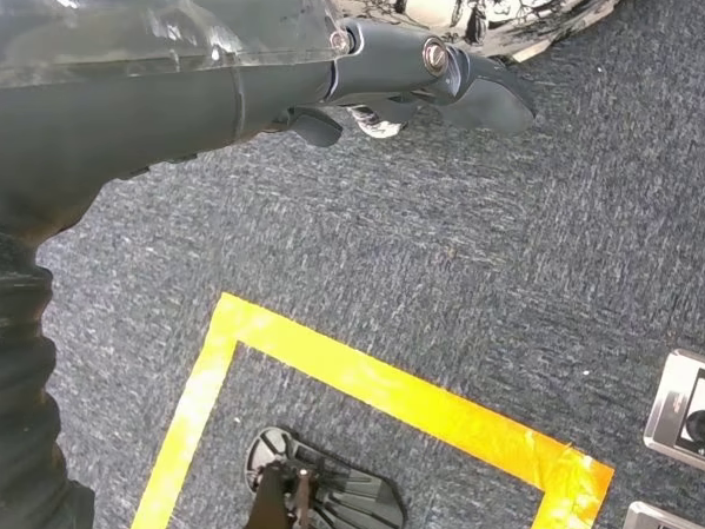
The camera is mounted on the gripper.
What's the front-to-back distance from the spot at pixel (x=321, y=416) to the spot at pixel (x=160, y=231), relative to the camera? 16.9 cm
I want to know how far the spot at pixel (x=321, y=416) is from the spot at pixel (x=504, y=203). 37.0 cm
Tell me if the spot at pixel (x=540, y=334) is beyond 36 cm from the camera. Yep
From where this photo was taken, how far away is the spot at pixel (x=296, y=350)? 71.9 cm
The spot at pixel (x=160, y=231) from the spot at pixel (x=331, y=202), distance? 30.8 cm
Let me know whether the spot at pixel (x=331, y=202) is farther from the camera than 170 cm. Nope
Estimate how far from the lens the spot at pixel (x=503, y=169) is. 64.1 cm
What's the spatial distance between the spot at pixel (x=540, y=334) and the spot at pixel (x=503, y=169)? 21.5 cm
